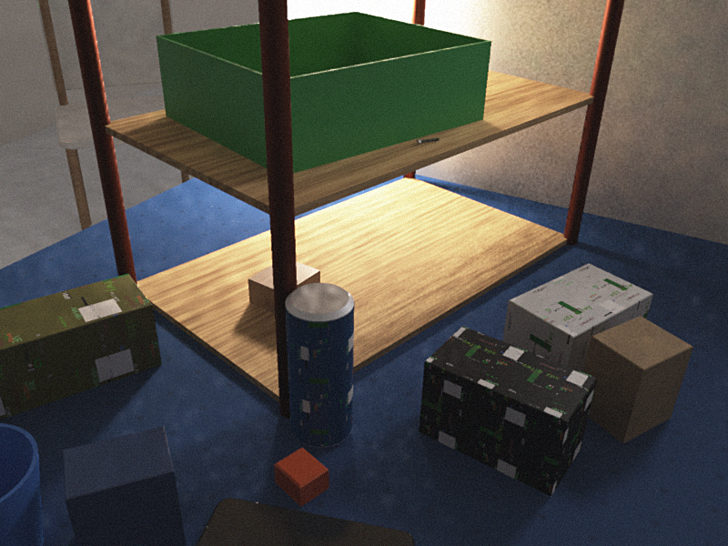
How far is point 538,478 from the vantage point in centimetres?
53.7

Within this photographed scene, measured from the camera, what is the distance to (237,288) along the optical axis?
0.781 meters

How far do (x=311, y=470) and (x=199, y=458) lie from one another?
10.2cm

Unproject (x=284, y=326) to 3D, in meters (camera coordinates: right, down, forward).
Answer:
(-0.064, 0.043, 0.560)

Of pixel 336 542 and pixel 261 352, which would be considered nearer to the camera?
pixel 336 542

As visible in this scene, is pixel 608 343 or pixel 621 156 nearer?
pixel 608 343

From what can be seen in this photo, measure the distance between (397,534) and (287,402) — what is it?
6.21 inches

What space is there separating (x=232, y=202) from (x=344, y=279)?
11.13 inches

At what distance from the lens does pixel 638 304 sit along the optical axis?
657 millimetres

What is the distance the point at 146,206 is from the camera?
0.986 metres

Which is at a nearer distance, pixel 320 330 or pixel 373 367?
pixel 320 330

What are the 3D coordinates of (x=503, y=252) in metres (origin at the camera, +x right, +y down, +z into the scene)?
(0.176, -0.026, 0.870)

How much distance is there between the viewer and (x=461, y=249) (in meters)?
0.874

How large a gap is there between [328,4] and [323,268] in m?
0.469

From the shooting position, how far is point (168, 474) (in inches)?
17.91

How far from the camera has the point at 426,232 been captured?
91.4 cm

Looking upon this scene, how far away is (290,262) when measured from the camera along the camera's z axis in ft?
1.748
